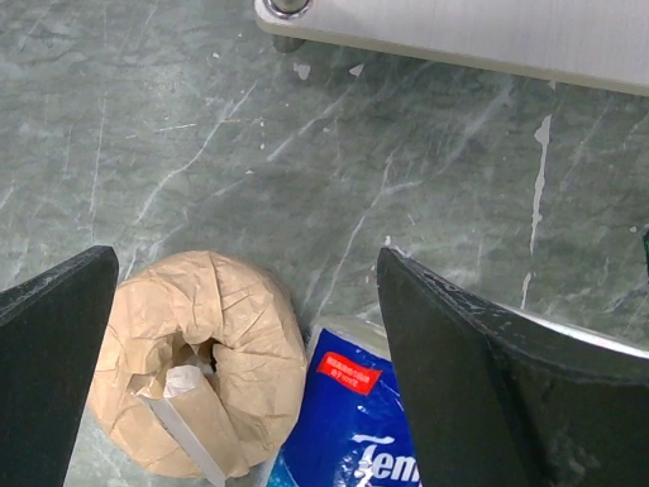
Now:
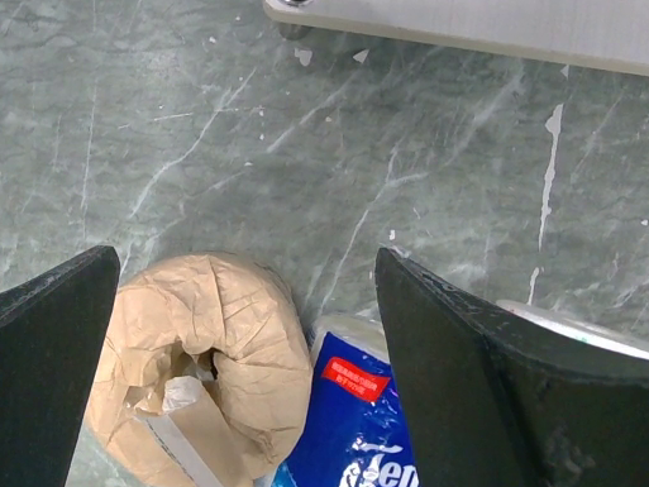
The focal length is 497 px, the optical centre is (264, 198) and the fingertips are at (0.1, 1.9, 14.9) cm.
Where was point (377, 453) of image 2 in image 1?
[370, 444]
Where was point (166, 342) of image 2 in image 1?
[167, 331]
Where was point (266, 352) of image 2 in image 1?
[262, 341]
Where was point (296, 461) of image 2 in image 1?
[292, 452]
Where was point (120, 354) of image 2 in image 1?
[124, 344]
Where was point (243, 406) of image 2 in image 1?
[240, 392]
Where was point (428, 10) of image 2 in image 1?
[409, 25]
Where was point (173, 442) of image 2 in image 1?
[174, 425]
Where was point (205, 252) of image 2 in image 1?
[206, 250]
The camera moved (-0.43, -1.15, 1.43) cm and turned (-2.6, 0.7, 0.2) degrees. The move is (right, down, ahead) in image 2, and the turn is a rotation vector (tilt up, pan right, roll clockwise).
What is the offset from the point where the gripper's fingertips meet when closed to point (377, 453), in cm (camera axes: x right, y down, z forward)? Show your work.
Same point in image 1: (370, 444)
Lens distortion: small
With the camera's turn undone = (370, 444) rotated by (2.6, -0.7, -0.2) degrees = (362, 416)
Parallax in y = 416 − 453 = -37 px
Pixels from centre = 416 − 198 = 218 px
Depth = (focal length × move down − pixels from centre × move ahead) ÷ parallax = (497 × (-1.15) − 218 × 1.43) ÷ (-37) = (-571.55 − 311.74) ÷ (-37) = -883.29 ÷ (-37) = 23.9 cm
Right of the camera ≈ 5.5 cm
Down from the camera ≈ 12.4 cm
Offset = (right, down, depth) − fingertips = (5.5, 12.4, 23.9) − (0.1, 1.9, 14.9) = (5.4, 10.5, 9.0) cm
If I closed now, would that point be between the fingertips? no
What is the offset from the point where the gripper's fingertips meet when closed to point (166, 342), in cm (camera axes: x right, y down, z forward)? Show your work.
Same point in image 1: (167, 331)
Lens distortion: small
With the camera's turn undone = (167, 331) rotated by (2.6, -0.7, -0.2) degrees = (162, 308)
Parallax in y = 308 − 342 = -34 px
Pixels from centre = 308 − 198 = 110 px
Depth = (focal length × move down − pixels from centre × move ahead) ÷ parallax = (497 × (-1.15) − 110 × 1.43) ÷ (-34) = (-571.55 − 157.3) ÷ (-34) = -728.85 ÷ (-34) = 21.4 cm
Right of the camera = (x − centre x) × depth ÷ focal length = (166 − 264) × 21.4 ÷ 497 = -4.2 cm
Down from the camera = (y − centre y) × depth ÷ focal length = (342 − 198) × 21.4 ÷ 497 = 6.2 cm
Offset = (right, down, depth) − fingertips = (-4.2, 6.2, 21.4) − (0.1, 1.9, 14.9) = (-4.3, 4.3, 6.5) cm
If I closed now, would that point be between the fingertips? no
